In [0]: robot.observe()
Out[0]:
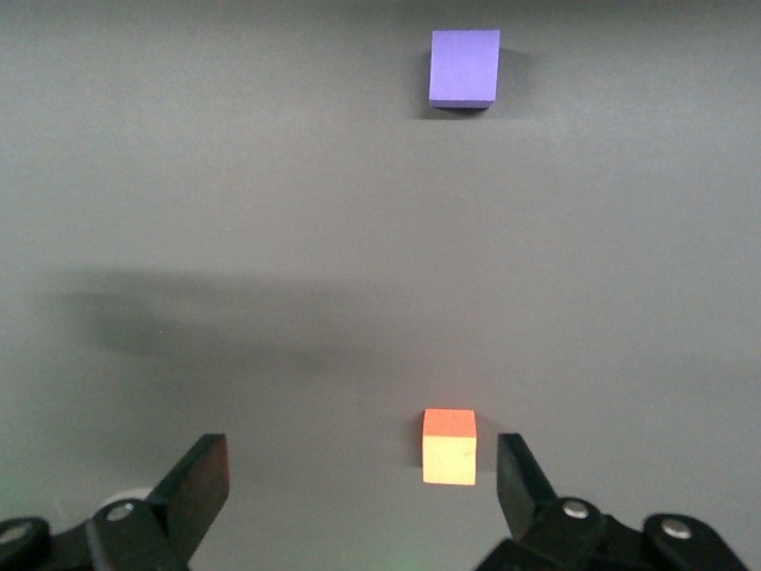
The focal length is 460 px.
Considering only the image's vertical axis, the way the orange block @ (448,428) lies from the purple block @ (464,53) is down.
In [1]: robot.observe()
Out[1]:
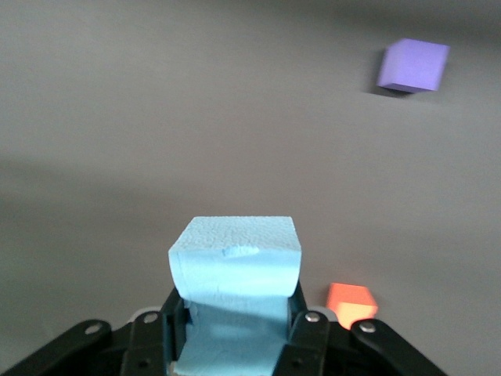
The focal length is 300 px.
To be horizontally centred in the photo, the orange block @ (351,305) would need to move left.
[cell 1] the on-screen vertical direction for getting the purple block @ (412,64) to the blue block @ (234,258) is down
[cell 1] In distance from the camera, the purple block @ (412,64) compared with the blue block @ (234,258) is farther.
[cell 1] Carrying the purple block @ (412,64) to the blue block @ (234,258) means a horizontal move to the left in the frame.
